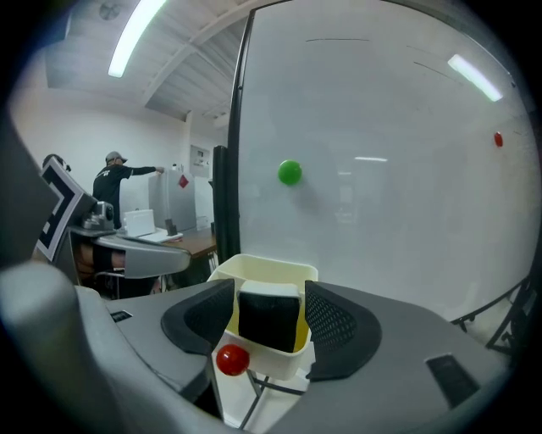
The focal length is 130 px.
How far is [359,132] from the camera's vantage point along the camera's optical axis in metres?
0.127

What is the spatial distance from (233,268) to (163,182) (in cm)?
220.8

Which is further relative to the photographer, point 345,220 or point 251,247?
point 251,247

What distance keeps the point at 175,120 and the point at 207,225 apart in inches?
98.71

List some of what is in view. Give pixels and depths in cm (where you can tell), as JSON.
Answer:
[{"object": "box", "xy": [264, 267], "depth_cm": 19.2}, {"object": "red ball magnet", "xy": [233, 360]}, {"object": "black-faced eraser", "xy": [269, 318]}]

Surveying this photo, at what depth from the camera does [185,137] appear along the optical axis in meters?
2.224

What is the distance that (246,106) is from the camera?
173 mm

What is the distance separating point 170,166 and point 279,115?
296.9 centimetres

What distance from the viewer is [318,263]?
6.59 inches

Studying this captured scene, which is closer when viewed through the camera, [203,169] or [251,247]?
[251,247]

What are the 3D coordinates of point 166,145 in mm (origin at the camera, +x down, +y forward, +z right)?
(-1429, 1957, -2094)

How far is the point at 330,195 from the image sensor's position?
15.1 cm

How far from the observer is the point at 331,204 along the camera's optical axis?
0.500ft

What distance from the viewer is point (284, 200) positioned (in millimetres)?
173

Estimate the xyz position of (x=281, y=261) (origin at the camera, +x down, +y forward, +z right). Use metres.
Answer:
(0.067, 0.184, 0.016)

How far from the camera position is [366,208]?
0.138m

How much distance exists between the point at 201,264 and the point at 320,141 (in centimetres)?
192.9

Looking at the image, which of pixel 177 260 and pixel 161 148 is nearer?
pixel 177 260
